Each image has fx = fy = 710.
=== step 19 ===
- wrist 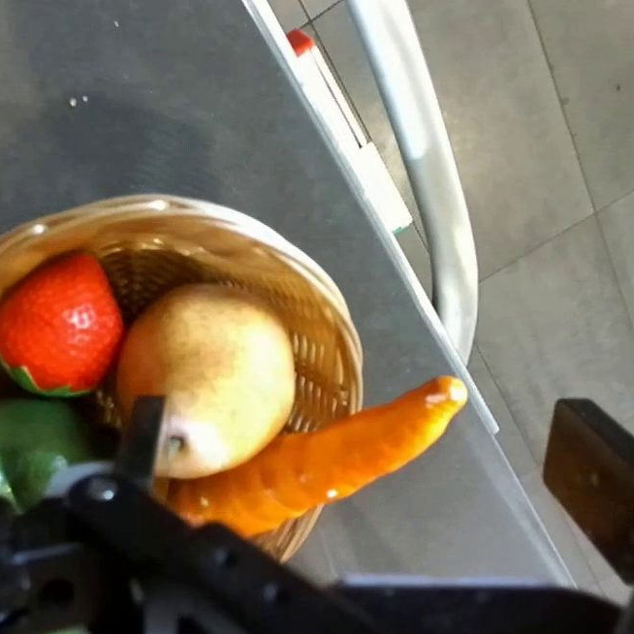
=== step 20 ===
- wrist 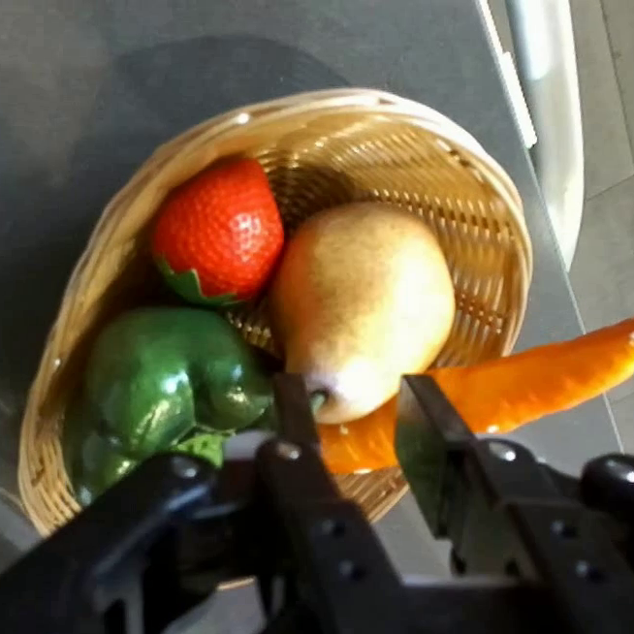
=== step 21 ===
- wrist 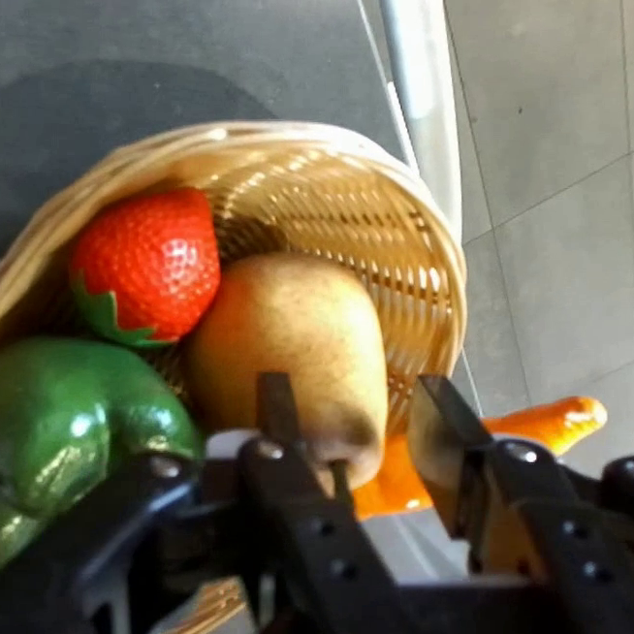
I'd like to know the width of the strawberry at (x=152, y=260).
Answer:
1.7 inches
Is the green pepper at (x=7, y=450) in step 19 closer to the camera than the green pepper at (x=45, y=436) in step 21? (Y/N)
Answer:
N
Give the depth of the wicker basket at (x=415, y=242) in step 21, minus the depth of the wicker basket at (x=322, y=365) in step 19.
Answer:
-1.9 inches
